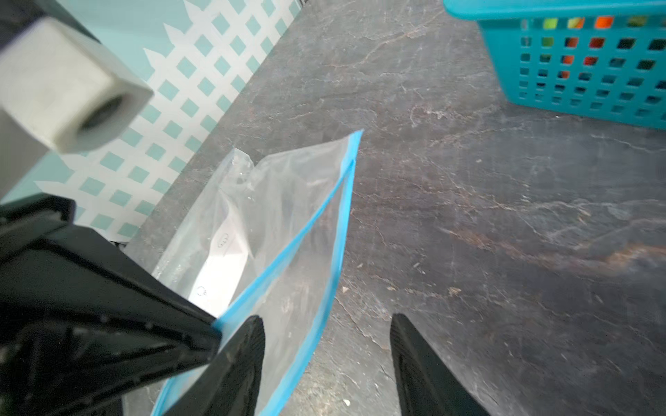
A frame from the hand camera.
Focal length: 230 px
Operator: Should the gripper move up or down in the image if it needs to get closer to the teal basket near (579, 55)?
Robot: Up
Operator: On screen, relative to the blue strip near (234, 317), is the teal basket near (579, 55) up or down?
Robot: Up
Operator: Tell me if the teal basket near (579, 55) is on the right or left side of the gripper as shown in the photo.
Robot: Right
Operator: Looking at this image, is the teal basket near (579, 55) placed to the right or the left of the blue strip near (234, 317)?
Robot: Right
